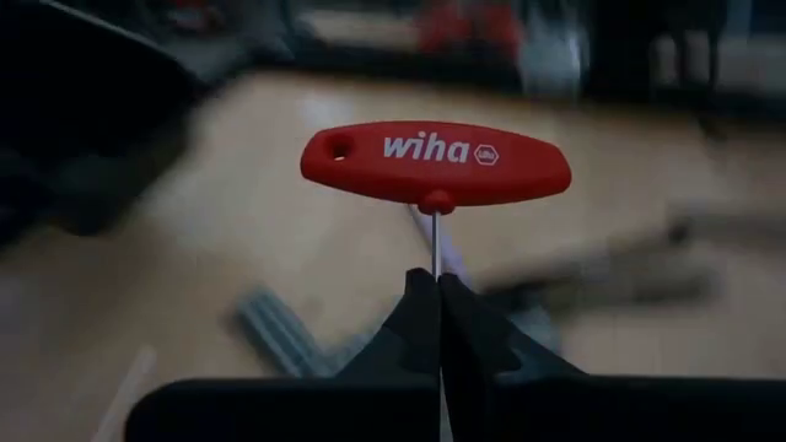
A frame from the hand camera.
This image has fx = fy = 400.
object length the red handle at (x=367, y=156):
7.8 cm
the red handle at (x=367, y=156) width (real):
2.6 cm
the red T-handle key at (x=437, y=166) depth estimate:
11.3 cm
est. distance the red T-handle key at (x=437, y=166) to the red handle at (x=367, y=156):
2.0 cm
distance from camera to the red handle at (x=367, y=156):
11.4 cm
